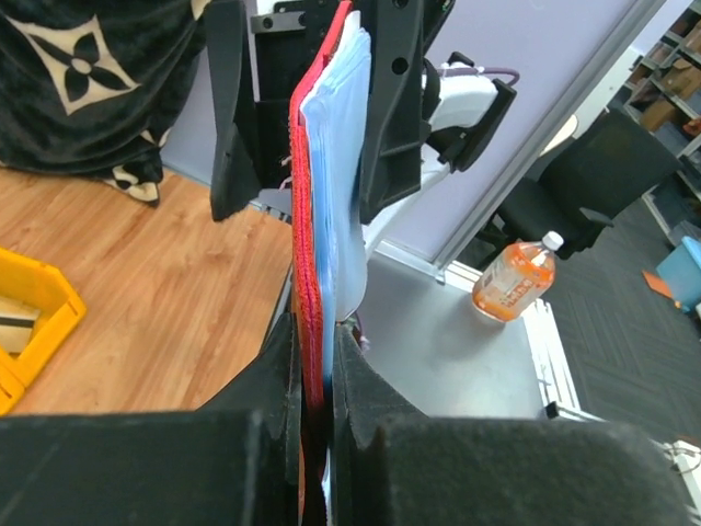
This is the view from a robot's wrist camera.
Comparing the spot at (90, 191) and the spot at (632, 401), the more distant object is the spot at (632, 401).
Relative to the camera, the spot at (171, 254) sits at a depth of 72.1 centimetres.
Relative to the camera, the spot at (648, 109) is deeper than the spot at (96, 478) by 554.0 centimetres.
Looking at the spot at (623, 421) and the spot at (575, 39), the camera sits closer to the spot at (575, 39).
